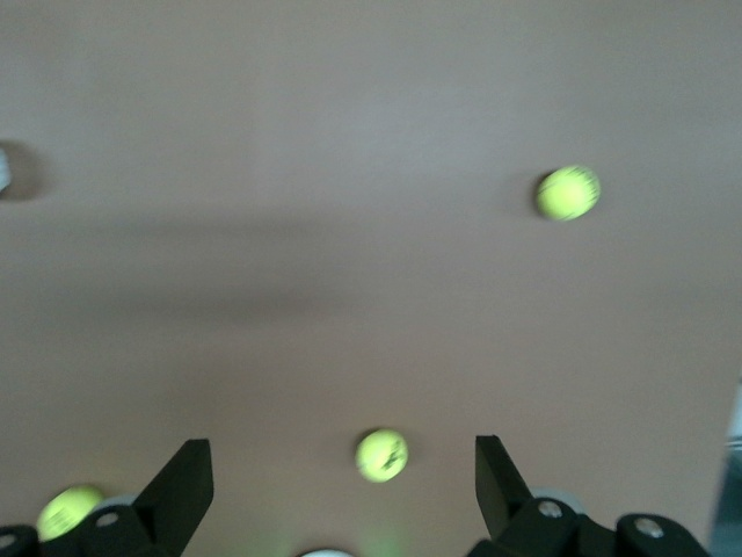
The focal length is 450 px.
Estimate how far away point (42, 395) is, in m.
0.641
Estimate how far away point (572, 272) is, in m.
0.644
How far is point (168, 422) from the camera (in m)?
0.664
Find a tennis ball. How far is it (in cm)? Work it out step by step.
Pixel: (568, 192)
Edge pixels: (557, 170), (579, 215)
Apparent size = √((579 − 557)² + (215 − 170)²) = 50 px
Real size ≈ 6.4 cm
Distance = focal length × real size ÷ apparent size = 450 × 6.4 ÷ 50 = 57.6 cm
